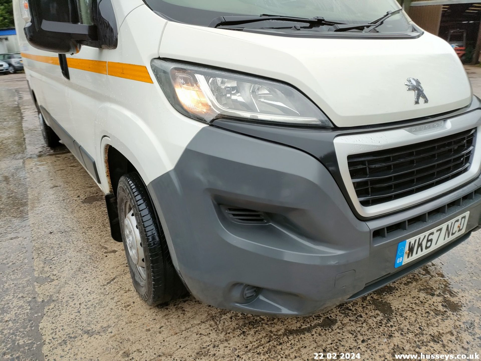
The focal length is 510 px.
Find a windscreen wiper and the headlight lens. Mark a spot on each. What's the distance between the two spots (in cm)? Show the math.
Windscreen wiper: pixel (266, 18), depth ≈ 220.8 cm
Headlight lens: pixel (234, 95), depth ≈ 198.4 cm
Offset across the image ≈ 40.0 cm
Depth offset = 220.8 - 198.4 = 22.4 cm
Total distance = sqrt(offset across the image^2 + depth offset^2) = sqrt(40.0^2 + 22.4^2) = 45.8 cm
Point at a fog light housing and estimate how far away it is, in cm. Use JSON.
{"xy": [244, 293], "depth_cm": 207.3}
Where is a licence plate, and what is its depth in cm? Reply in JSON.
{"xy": [431, 240], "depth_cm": 222.1}
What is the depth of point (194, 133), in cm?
196.6
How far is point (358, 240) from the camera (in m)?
1.97
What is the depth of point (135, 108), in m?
2.24
